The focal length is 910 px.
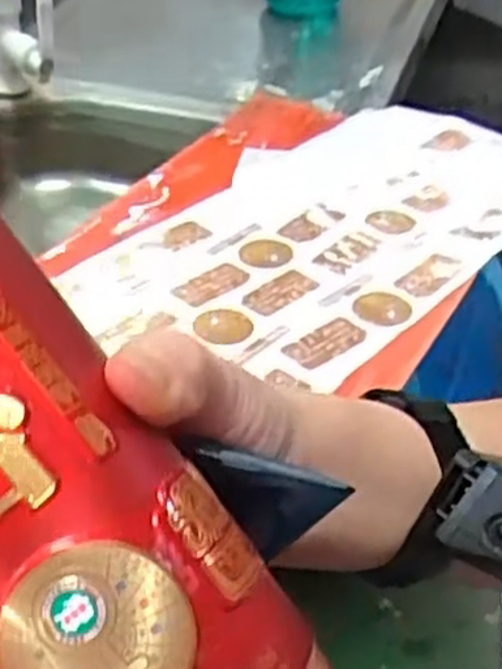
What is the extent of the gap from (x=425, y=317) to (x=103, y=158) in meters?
0.47

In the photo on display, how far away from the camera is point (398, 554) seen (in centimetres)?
33.1

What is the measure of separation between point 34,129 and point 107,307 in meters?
0.39

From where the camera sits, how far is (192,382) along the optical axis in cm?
21.0

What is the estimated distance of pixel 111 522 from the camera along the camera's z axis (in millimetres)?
178

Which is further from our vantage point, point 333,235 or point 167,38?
point 167,38

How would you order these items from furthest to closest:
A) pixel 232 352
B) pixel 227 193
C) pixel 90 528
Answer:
pixel 227 193
pixel 232 352
pixel 90 528

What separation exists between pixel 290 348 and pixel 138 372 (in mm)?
394

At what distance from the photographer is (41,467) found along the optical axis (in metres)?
0.17

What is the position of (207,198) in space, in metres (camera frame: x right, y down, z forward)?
(-0.034, -0.102, 0.722)

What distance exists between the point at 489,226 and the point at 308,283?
0.16 meters

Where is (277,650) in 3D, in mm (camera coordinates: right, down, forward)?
(6, 68, 188)

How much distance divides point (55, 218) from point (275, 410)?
60.0 cm

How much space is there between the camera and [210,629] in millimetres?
180

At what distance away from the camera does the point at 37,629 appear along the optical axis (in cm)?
16.8

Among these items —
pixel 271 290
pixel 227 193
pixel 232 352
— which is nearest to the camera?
pixel 232 352

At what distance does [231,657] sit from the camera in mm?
180

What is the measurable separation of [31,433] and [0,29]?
31.35 inches

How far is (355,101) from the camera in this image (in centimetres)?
97.0

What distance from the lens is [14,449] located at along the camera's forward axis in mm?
175

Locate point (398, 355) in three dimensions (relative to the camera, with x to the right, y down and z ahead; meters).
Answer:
(0.092, 0.015, 0.582)

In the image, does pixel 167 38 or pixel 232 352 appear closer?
pixel 232 352
